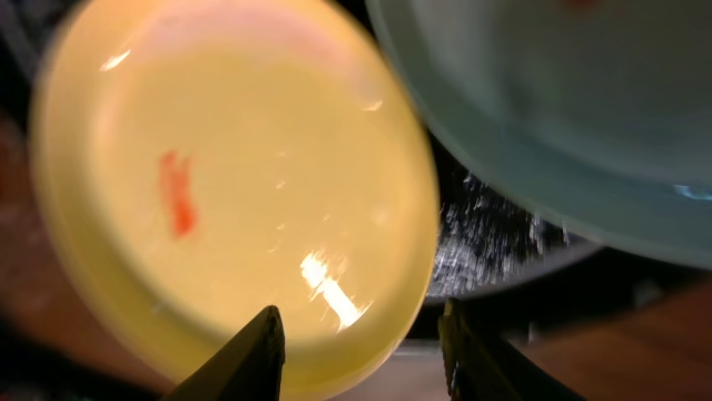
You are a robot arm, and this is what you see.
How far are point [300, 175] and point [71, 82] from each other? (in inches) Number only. 4.2
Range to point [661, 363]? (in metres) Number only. 0.142
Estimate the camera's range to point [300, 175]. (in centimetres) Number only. 15.2
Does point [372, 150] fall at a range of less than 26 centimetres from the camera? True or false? True
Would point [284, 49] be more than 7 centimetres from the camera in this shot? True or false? True
